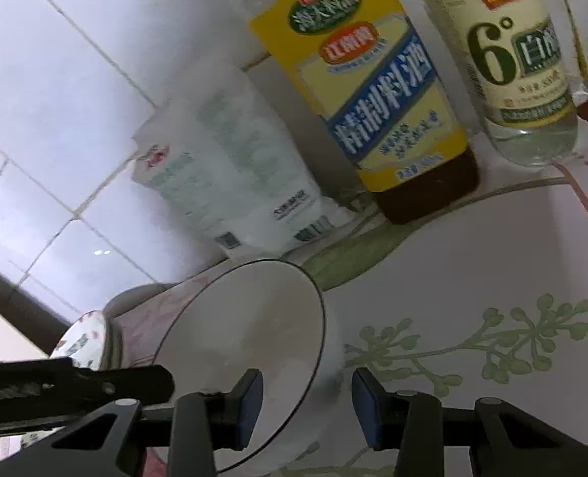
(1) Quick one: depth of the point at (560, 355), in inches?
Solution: ~5.4 in
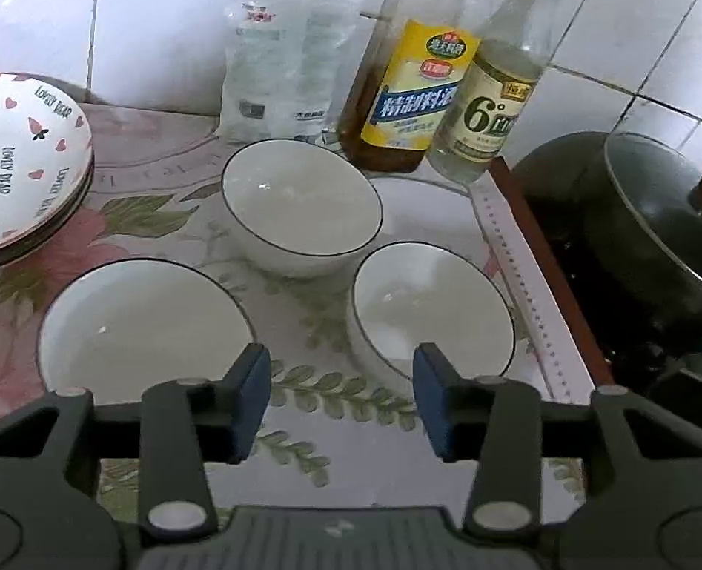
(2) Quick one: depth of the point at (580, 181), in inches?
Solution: ~22.0 in
